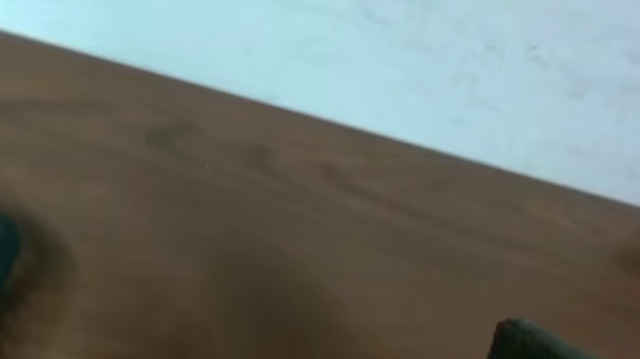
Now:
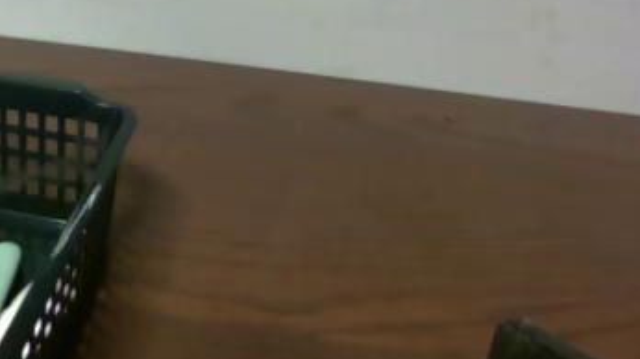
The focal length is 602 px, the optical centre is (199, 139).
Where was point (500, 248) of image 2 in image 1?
[359, 344]
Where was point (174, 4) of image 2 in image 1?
[102, 7]
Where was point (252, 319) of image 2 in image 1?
out of view
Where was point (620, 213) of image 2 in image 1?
[477, 304]
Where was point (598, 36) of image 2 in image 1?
[512, 106]
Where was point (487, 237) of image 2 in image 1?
[351, 330]
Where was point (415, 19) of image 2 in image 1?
[344, 63]
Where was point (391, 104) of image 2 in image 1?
[304, 143]
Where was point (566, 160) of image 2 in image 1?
[450, 231]
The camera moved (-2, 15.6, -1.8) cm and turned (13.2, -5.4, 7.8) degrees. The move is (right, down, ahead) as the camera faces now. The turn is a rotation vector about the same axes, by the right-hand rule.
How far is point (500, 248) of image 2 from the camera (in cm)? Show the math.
Same point in image 1: (359, 344)
Lens distortion: small
With the camera's turn undone = (359, 344) rotated by (-13.2, 5.4, -7.8) degrees = (485, 493)
Parallax in y = 493 − 248 = 245 px
Pixels from centre = 493 − 139 = 354 px
Depth = (focal length × move down − pixels from centre × move ahead) / parallax = (602 × 15.6 − 354 × (-1.8)) / 245 = (9391.2 − (-637.2)) / 245 = 10028.4 / 245 = 40.9 cm
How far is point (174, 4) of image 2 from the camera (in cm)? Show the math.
Same point in image 1: (102, 7)
Lens distortion: small
With the camera's turn undone = (102, 7) rotated by (-13.2, 5.4, -7.8) degrees = (154, 158)
Parallax in y = 158 − 4 = 154 px
Pixels from centre = 158 − 139 = 19 px
Depth = (focal length × move down − pixels from centre × move ahead) / parallax = (602 × 15.6 − 19 × (-1.8)) / 154 = (9391.2 − (-34.2)) / 154 = 9425.4 / 154 = 61.2 cm
